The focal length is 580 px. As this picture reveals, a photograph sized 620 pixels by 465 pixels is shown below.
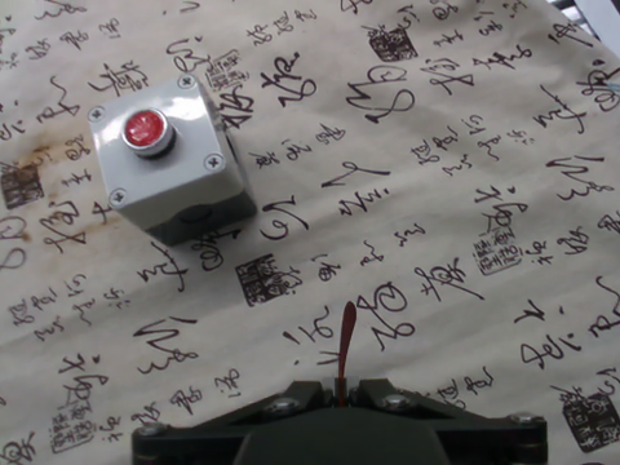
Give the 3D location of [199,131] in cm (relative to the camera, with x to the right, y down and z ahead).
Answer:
(-6.6, -6.1, 35.8)

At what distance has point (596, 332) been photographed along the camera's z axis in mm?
369

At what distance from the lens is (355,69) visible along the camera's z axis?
44.3cm

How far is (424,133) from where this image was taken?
423 millimetres

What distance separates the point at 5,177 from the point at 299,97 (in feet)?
0.757

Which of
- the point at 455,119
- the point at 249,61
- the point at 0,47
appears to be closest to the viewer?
the point at 455,119

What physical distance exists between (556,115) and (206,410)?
31.9 cm

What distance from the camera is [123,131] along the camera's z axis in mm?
350

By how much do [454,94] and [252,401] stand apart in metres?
0.259

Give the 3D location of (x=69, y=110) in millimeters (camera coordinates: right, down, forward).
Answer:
(-187, -95, 471)

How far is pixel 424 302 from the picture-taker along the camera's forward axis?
39.0cm

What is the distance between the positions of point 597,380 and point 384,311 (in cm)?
14.1

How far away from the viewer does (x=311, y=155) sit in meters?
0.432

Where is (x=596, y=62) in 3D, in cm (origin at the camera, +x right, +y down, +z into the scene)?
(20.8, -12.3, 41.2)

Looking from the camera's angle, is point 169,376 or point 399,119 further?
point 399,119

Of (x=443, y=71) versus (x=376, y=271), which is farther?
(x=443, y=71)

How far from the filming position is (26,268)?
1.436ft

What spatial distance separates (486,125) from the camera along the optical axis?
41.6 centimetres

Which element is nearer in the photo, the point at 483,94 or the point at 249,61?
the point at 483,94

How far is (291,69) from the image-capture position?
0.452 meters

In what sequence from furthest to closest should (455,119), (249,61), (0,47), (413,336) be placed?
(0,47) → (249,61) → (455,119) → (413,336)

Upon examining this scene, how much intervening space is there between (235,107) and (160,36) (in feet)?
0.299

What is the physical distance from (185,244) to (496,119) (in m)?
0.242
